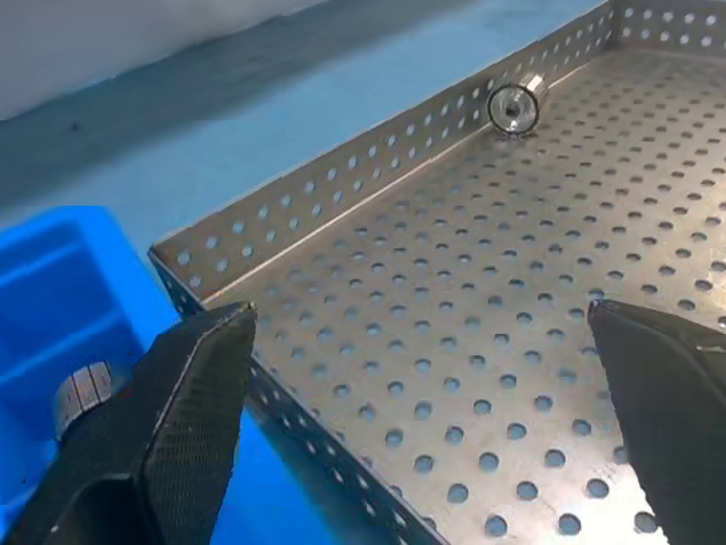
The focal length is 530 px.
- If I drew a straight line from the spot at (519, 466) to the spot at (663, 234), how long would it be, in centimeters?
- 14.0 centimeters
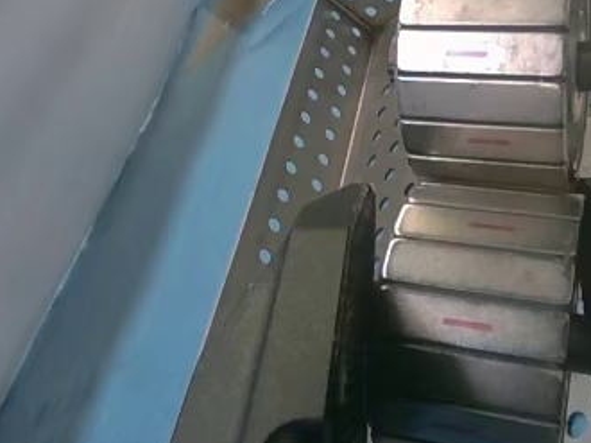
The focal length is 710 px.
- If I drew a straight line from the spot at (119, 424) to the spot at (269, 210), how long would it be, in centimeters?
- 18.0 centimeters
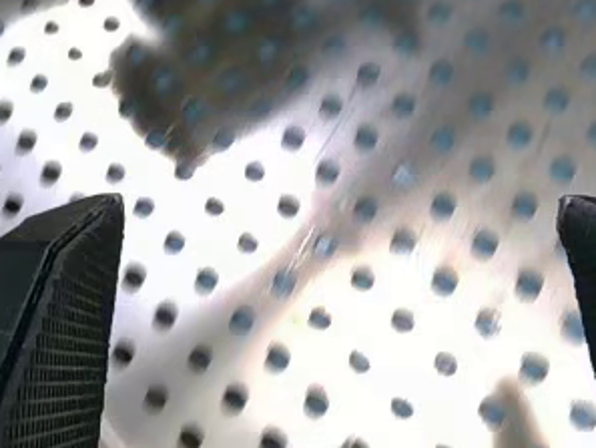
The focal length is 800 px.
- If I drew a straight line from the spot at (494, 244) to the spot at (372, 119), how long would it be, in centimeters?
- 4.8 centimeters
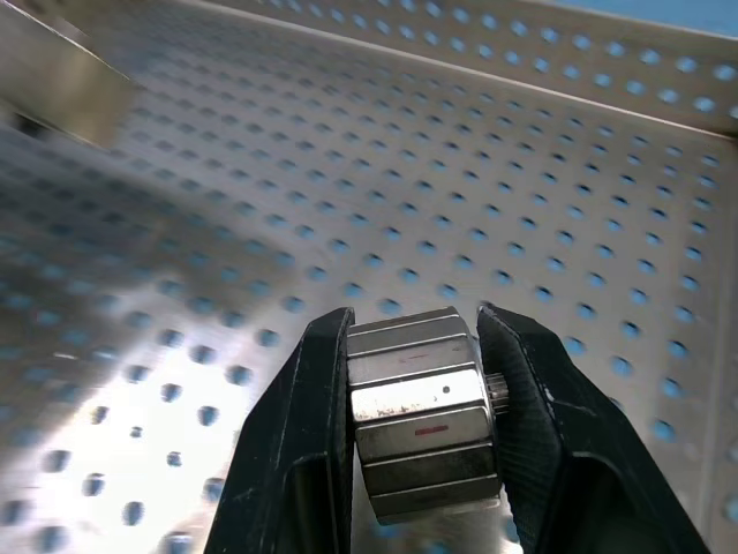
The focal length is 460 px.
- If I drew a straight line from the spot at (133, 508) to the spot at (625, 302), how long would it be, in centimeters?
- 16.7 centimeters
